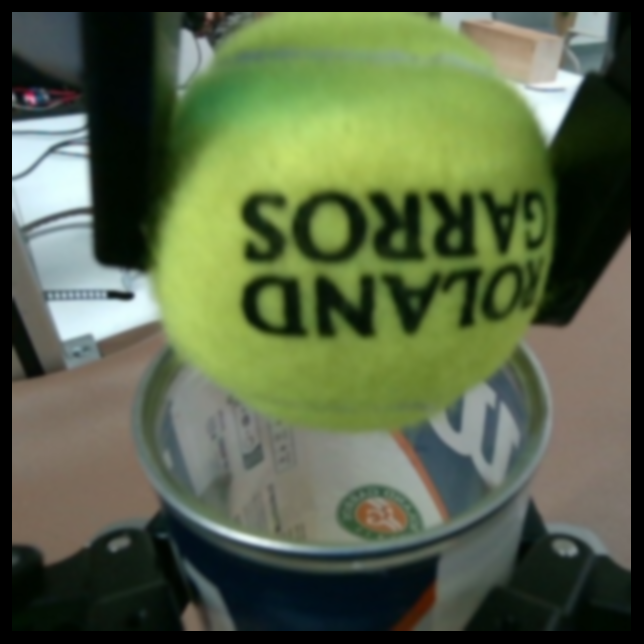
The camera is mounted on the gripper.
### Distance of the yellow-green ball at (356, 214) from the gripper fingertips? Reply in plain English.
Estimated at 117 mm.

